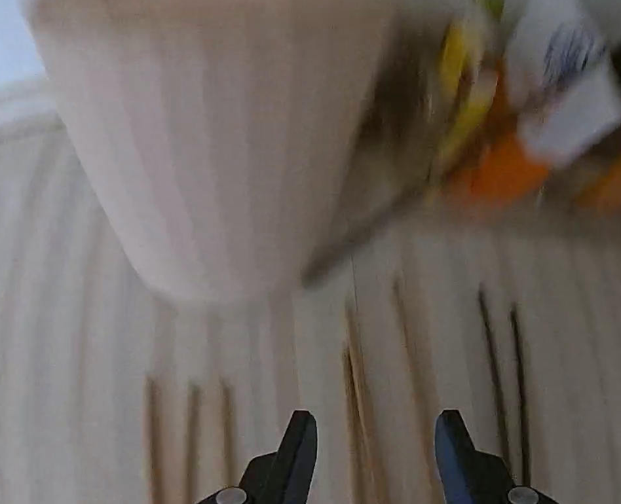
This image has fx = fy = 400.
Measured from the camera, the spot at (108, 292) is 275 mm away.
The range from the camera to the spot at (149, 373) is 250 mm.
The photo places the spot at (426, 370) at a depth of 230 mm.
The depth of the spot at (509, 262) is 265 mm.
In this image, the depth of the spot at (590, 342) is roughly 243 mm.
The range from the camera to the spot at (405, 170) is 302 mm.
